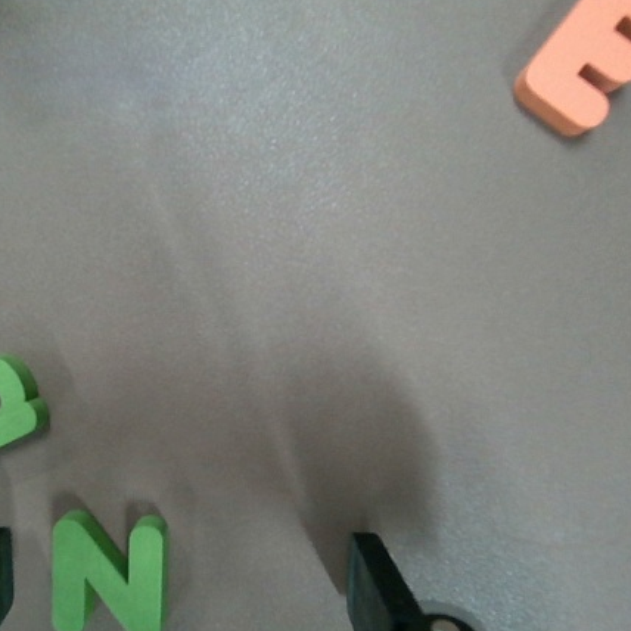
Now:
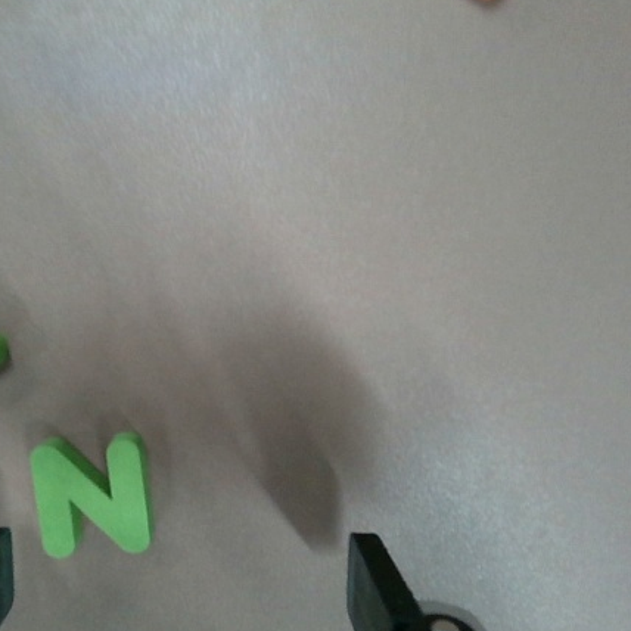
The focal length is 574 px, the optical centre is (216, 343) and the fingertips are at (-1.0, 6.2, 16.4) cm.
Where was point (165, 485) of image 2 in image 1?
[184, 578]
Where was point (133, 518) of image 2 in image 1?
[146, 607]
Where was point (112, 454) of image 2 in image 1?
[135, 538]
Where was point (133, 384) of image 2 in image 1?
[168, 465]
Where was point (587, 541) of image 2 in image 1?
out of view
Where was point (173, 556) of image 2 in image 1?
out of view
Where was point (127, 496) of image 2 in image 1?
[144, 583]
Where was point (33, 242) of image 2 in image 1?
[88, 316]
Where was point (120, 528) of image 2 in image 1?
[131, 616]
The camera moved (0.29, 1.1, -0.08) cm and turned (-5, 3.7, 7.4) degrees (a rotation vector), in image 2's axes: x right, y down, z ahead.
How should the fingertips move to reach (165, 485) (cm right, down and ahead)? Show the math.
In image 1: (184, 578)
Lens distortion: small
Corrected for the turn = (184, 578) rotated by (5, -3.7, -7.4) degrees = (175, 527)
Shift in y = 527 - 485 = 42 px
Pixels from centre = 527 - 343 = 184 px
Depth = (focal length × move down - pixels from centre × move ahead) / shift = (574 × 1.1 - 184 × (-0.08)) / 42 = (631.4 - (-14.72)) / 42 = 646.12 / 42 = 15.4 cm
Right of the camera = (x - centre x) × depth / focal length = (165 - 216) × 15.4 / 574 = -1.4 cm
Down from the camera = (y - centre y) × depth / focal length = (485 - 343) × 15.4 / 574 = 3.8 cm
Offset = (right, down, depth) - fingertips = (-1.4, 3.8, 15.4) - (-1.0, 6.2, 16.4) = (-0.4, -2.4, -1.0) cm
Between the fingers? no
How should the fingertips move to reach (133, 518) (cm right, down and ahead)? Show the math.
In image 1: (146, 607)
Lens distortion: small
Corrected for the turn = (146, 607) rotated by (5, -3.7, -7.4) degrees = (142, 559)
Shift in y = 559 - 518 = 41 px
Pixels from centre = 559 - 343 = 216 px
Depth = (focal length × move down - pixels from centre × move ahead) / shift = (574 × 1.1 - 216 × (-0.08)) / 41 = (631.4 - (-17.28)) / 41 = 648.68 / 41 = 15.8 cm
Right of the camera = (x - centre x) × depth / focal length = (133 - 216) × 15.8 / 574 = -2.3 cm
Down from the camera = (y - centre y) × depth / focal length = (518 - 343) × 15.8 / 574 = 4.8 cm
Offset = (right, down, depth) - fingertips = (-2.3, 4.8, 15.8) - (-1.0, 6.2, 16.4) = (-1.3, -1.4, -0.6) cm
Between the fingers? maybe
